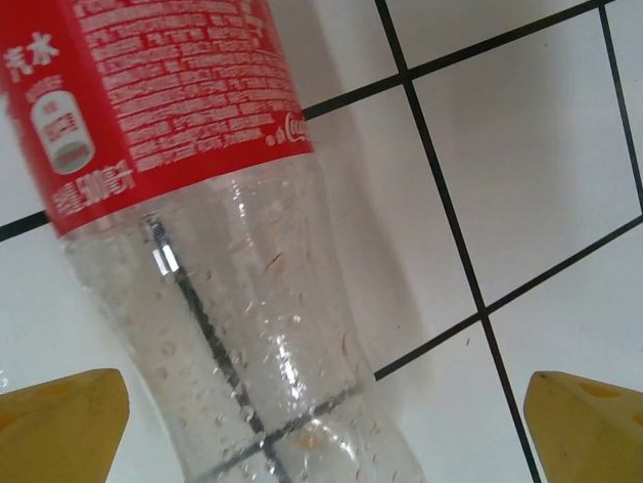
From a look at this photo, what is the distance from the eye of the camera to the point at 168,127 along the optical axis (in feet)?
0.228

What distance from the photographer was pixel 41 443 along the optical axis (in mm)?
67

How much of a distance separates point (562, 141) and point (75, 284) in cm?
19.3

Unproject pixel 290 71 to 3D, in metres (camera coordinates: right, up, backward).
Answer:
(-0.010, 0.057, -0.135)

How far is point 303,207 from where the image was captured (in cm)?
13.9

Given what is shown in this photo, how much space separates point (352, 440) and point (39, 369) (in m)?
0.110

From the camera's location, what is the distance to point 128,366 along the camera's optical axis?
0.417ft

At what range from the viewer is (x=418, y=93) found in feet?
0.490

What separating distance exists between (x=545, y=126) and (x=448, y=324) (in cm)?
9.3

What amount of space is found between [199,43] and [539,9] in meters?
0.154

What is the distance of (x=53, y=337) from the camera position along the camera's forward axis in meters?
0.120

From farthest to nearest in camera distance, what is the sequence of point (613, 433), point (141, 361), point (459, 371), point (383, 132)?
1. point (459, 371)
2. point (383, 132)
3. point (141, 361)
4. point (613, 433)

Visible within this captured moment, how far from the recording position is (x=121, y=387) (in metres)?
0.092

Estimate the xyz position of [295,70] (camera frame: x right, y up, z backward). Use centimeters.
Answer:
(-0.9, 5.7, -13.5)

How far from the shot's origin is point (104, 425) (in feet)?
0.281

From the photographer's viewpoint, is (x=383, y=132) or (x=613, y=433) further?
(x=383, y=132)

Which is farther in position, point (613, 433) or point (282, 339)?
point (282, 339)

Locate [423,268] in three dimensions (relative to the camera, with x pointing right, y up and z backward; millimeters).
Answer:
(40, -11, -157)

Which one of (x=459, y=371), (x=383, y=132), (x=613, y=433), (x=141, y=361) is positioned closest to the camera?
(x=613, y=433)

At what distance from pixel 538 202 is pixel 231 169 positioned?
0.146 m

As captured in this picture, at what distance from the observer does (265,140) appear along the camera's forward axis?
0.078 m

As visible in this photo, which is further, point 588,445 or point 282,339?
point 282,339

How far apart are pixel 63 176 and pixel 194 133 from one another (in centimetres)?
2.5
